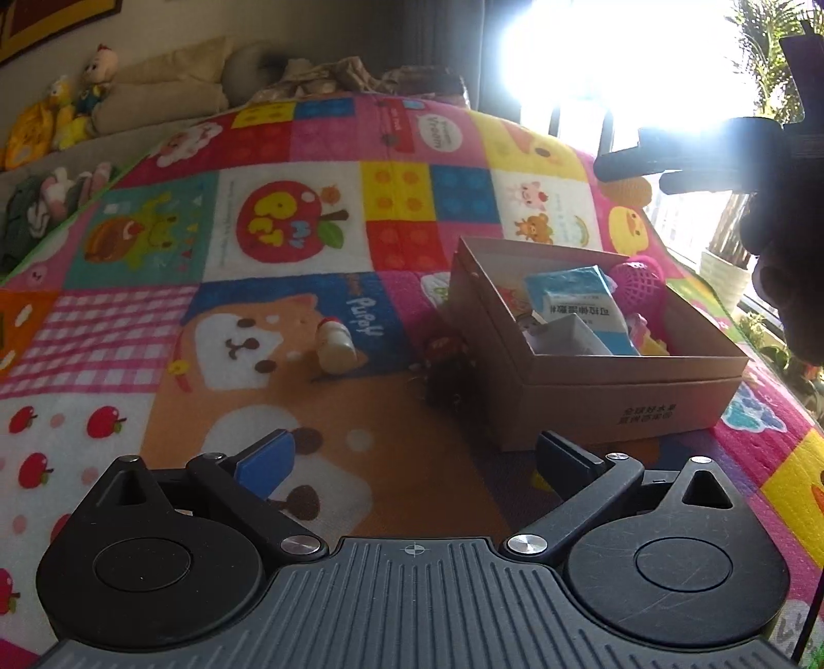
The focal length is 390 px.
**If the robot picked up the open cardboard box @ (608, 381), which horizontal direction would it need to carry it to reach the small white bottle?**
left

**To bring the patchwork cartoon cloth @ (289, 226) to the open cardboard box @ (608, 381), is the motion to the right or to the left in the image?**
right

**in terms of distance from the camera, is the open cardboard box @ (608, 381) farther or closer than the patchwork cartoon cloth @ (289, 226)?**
closer

